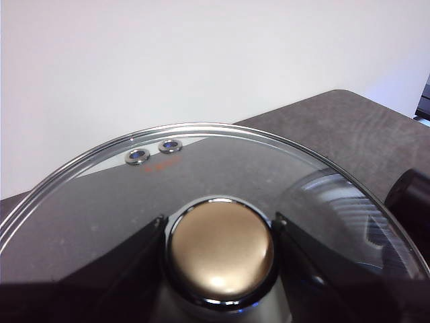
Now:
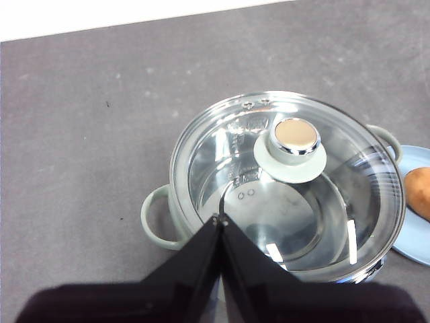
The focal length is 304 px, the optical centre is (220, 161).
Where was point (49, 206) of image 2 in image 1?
out of view
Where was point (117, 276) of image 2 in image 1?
out of view
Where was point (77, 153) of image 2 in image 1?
out of view
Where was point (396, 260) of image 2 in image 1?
out of view
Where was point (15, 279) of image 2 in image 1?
out of view
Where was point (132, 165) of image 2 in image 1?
out of view
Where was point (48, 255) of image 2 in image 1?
out of view
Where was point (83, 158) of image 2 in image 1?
out of view
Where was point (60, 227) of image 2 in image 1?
out of view
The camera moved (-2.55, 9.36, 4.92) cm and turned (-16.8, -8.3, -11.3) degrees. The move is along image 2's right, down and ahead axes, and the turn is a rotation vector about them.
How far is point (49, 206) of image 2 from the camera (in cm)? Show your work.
In image 1: out of view, so can't triangulate
Depth by eye ≈ 44.5 cm
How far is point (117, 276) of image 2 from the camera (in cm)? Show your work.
In image 1: out of view, so can't triangulate
Depth by eye ≈ 39.0 cm
